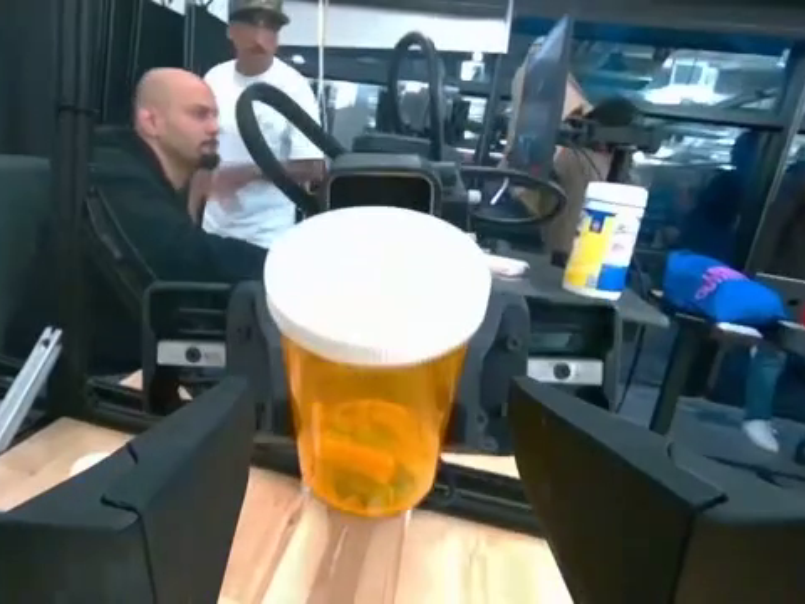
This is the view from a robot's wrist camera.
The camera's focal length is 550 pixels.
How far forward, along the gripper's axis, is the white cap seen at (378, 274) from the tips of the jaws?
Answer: Roughly 1.1 centimeters.
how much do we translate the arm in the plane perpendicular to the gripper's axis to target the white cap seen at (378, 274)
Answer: Approximately 0.2 centimeters to the left and 2.2 centimeters up.
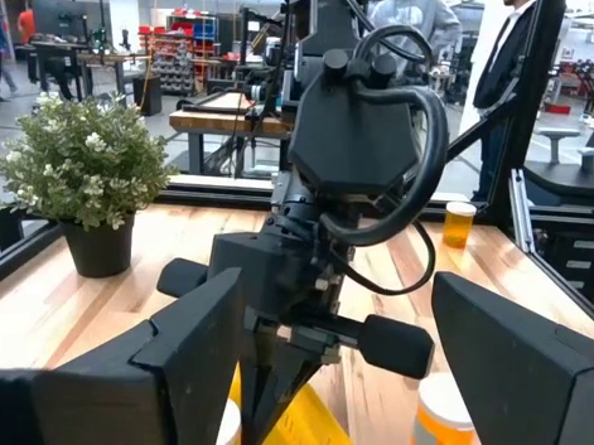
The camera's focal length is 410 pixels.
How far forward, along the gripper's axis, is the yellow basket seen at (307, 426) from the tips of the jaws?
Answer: Roughly 12.0 centimeters.
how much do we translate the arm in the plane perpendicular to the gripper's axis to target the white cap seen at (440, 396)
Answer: Approximately 8.1 centimeters to the right and 15.3 centimeters down.
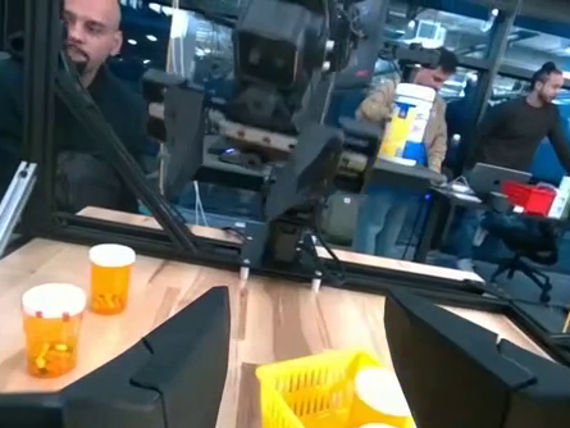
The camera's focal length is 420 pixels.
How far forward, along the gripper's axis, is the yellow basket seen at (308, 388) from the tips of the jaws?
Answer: Roughly 17.5 centimeters.
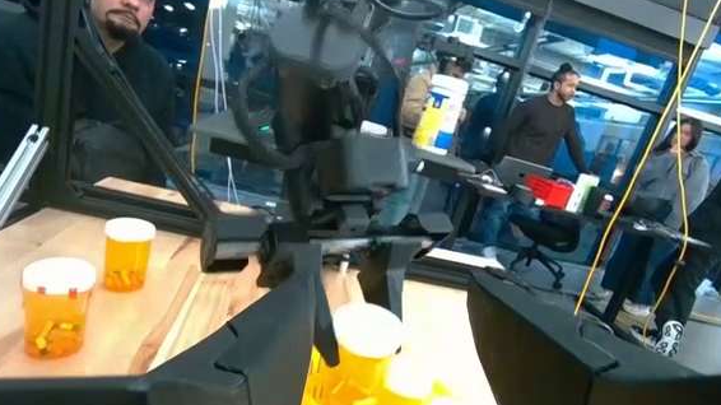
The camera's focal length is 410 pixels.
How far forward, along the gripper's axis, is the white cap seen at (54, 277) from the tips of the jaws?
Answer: Roughly 17.1 centimeters.
